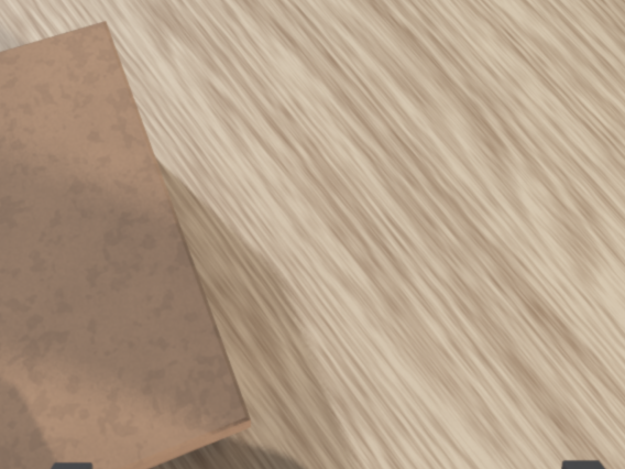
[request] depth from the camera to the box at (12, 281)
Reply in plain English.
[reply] About 0.145 metres from the camera.
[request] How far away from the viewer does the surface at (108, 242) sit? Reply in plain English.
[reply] Roughly 0.149 metres from the viewpoint.
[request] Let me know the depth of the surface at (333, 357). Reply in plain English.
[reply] Depth: 0.228 metres.
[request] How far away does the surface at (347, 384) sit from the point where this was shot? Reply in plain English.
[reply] Depth: 0.225 metres.
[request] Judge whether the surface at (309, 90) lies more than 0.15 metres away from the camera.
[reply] Yep.
